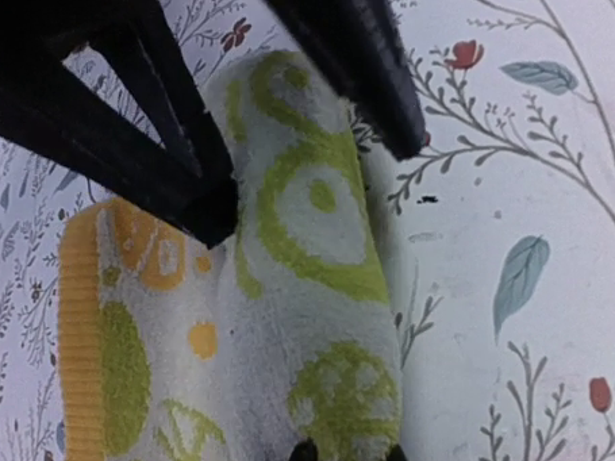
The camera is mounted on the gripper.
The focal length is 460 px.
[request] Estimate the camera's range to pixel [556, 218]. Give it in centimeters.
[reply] 10.4 cm
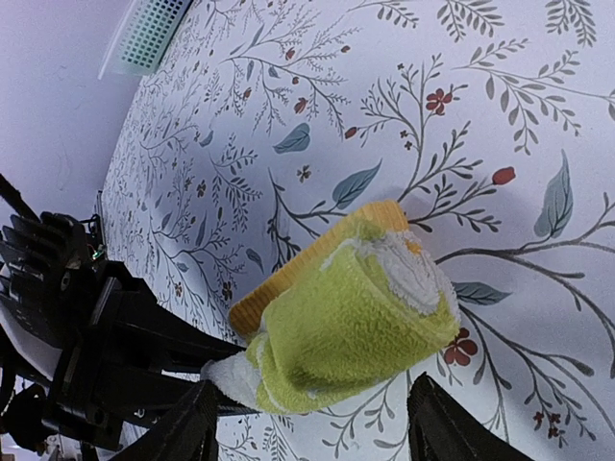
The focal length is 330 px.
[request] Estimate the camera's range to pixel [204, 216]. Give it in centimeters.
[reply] 26.9 cm
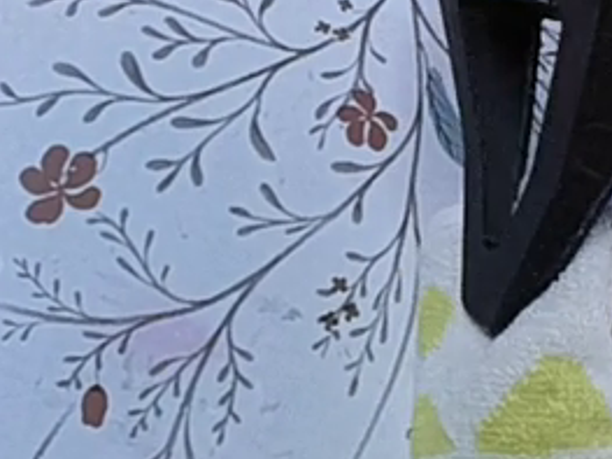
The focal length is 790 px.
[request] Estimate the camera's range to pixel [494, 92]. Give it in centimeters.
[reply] 14.9 cm
